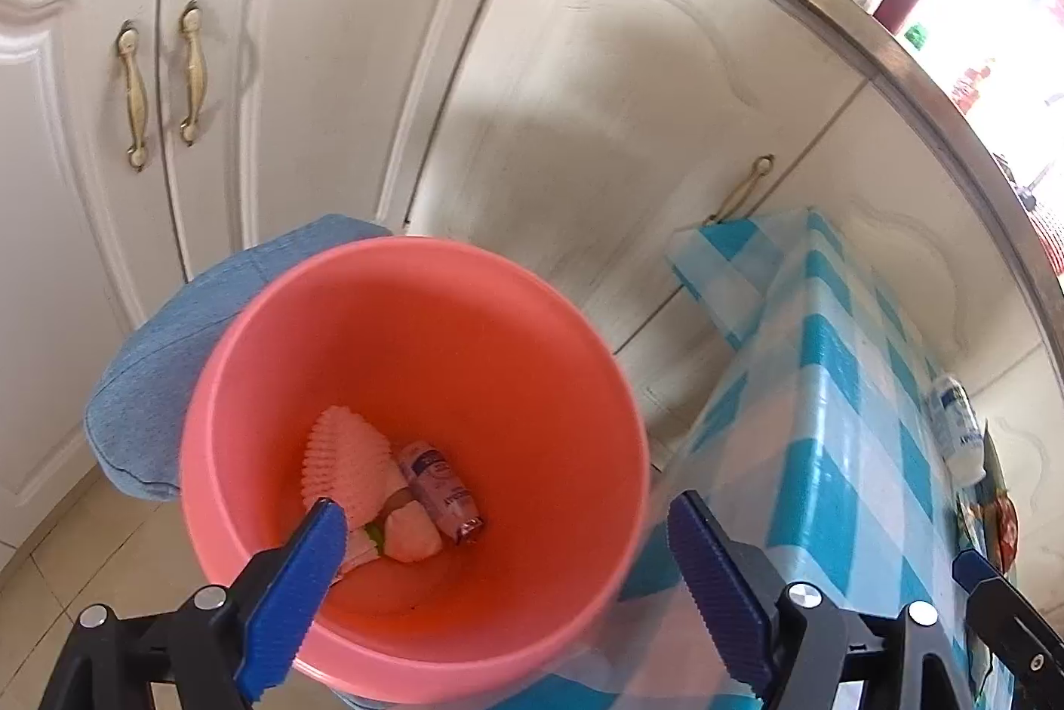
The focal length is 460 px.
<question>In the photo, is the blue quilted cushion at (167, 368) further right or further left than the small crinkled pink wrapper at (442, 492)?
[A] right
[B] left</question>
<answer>B</answer>
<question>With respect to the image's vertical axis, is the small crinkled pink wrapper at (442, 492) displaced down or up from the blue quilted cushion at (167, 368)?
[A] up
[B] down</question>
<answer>B</answer>
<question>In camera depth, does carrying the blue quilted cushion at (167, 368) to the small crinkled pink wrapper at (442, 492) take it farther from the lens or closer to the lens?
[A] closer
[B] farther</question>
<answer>B</answer>
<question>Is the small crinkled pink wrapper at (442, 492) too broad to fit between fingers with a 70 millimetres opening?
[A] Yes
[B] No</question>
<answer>B</answer>
